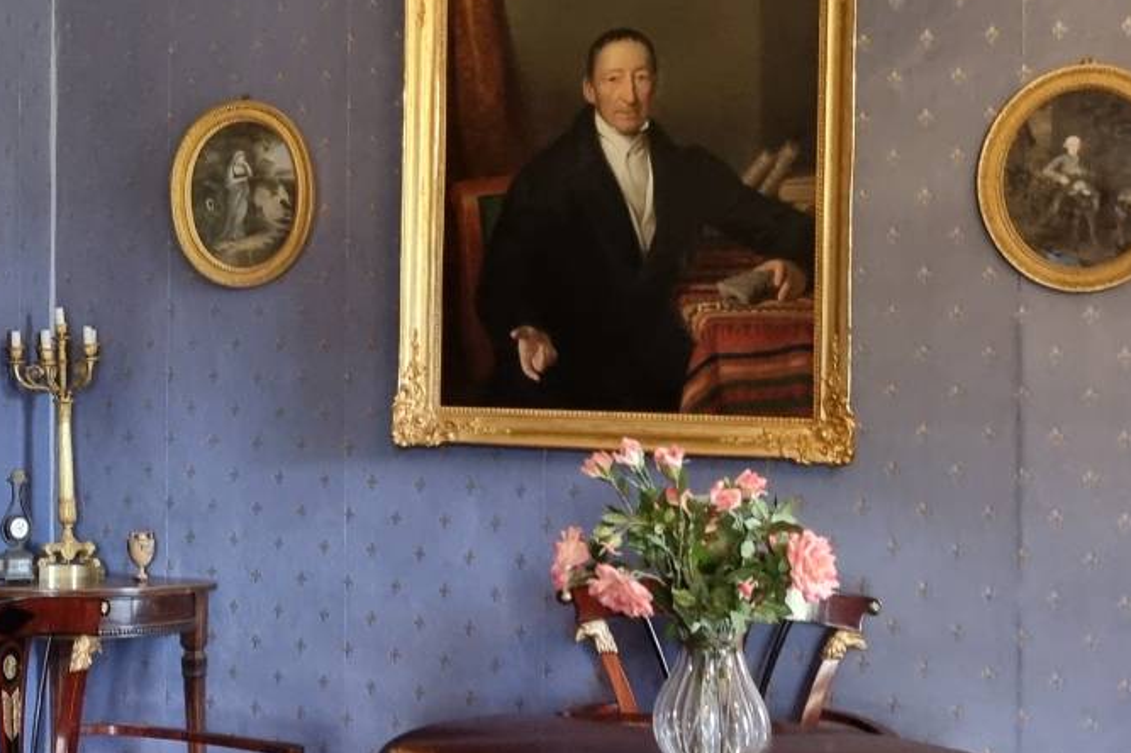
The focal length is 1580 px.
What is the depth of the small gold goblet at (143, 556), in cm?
476.2
